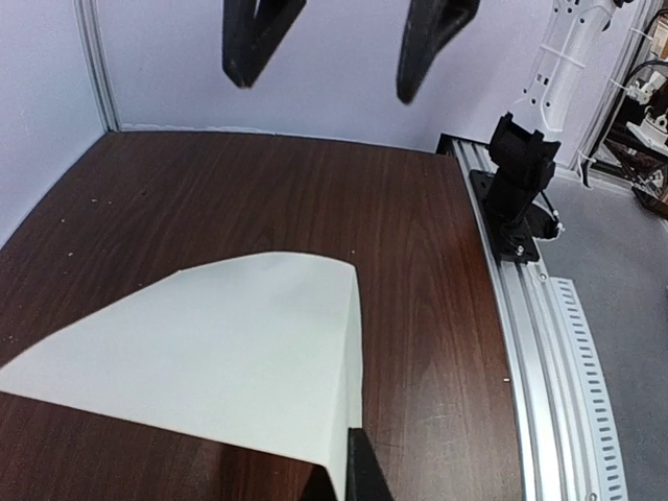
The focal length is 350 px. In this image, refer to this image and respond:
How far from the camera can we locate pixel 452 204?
49.5 cm

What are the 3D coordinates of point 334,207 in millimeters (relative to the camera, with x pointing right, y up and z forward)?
(-12, 72, 466)

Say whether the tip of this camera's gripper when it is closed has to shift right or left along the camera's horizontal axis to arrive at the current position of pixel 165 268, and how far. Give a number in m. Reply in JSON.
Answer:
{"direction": "left", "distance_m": 0.207}

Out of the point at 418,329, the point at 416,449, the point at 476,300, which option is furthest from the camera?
the point at 476,300

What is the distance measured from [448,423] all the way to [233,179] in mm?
424

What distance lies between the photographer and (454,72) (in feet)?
1.774

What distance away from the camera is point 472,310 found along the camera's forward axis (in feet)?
1.209

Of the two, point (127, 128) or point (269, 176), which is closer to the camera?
point (269, 176)

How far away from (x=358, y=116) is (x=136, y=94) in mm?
464

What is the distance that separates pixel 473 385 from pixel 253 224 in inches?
12.36

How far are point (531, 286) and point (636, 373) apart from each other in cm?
18.3

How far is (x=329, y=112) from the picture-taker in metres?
0.613

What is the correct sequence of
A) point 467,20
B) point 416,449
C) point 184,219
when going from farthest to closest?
point 184,219 > point 416,449 > point 467,20

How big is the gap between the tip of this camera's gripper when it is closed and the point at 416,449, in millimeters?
212

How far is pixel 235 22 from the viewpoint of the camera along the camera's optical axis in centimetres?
9.1

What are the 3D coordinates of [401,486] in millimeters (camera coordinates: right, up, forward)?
(47, -183, 242)

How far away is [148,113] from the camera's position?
2.025 feet

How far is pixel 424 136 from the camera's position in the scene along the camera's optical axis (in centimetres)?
64.0

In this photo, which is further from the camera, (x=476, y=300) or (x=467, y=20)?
(x=476, y=300)

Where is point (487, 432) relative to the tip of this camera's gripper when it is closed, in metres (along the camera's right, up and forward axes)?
(0.131, -0.103, 0.183)

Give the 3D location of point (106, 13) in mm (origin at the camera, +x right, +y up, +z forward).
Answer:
(-455, 476, 453)

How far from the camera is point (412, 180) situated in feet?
1.725

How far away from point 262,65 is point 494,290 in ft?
1.190

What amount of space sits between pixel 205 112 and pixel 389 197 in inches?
16.44

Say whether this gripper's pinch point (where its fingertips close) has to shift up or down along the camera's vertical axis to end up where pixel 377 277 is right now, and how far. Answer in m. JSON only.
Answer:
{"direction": "up", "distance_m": 0.035}

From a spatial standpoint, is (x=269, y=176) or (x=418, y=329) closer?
(x=418, y=329)

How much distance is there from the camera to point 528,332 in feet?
1.154
